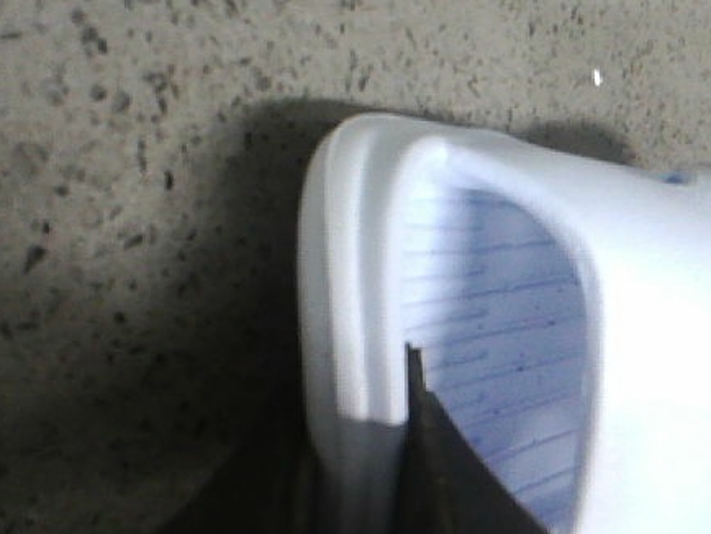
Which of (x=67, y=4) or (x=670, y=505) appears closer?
(x=67, y=4)

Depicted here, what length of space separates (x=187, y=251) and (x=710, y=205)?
3.97 inches

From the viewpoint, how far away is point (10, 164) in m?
0.098

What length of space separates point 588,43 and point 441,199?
82mm

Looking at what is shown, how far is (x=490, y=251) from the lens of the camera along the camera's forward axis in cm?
15.9

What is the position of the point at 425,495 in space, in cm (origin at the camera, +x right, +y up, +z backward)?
(0.8, -2.6, -9.1)

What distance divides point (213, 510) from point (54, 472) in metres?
0.031

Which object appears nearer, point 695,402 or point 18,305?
point 18,305

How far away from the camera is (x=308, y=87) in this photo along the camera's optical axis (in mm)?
133

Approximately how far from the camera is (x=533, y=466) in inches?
6.72

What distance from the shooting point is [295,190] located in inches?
5.19

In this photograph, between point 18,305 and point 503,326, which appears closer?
point 18,305

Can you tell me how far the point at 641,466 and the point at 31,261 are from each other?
4.10 inches

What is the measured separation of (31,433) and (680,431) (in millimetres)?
105

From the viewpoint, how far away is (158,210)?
113mm

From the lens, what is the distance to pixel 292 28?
130 millimetres

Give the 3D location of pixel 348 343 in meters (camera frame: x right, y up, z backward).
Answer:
(-0.001, -0.011, -0.112)

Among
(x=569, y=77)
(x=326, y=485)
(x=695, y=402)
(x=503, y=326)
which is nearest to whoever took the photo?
(x=326, y=485)

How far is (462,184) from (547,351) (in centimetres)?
5.0

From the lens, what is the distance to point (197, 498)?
0.086m

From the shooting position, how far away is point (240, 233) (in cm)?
12.4

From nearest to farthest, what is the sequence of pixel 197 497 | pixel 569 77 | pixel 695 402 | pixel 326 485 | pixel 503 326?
pixel 197 497, pixel 326 485, pixel 695 402, pixel 503 326, pixel 569 77

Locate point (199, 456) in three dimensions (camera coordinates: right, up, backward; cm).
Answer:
(-2.3, -2.8, -12.0)
